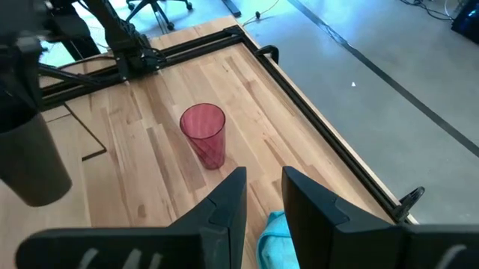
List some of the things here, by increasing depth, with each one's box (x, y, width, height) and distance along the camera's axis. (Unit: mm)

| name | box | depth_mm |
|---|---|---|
| dark gray cup | [0, 108, 72, 98] | 298 |
| turquoise cloth | [256, 211, 43, 58] | 446 |
| pink plastic cup | [180, 103, 45, 67] | 529 |

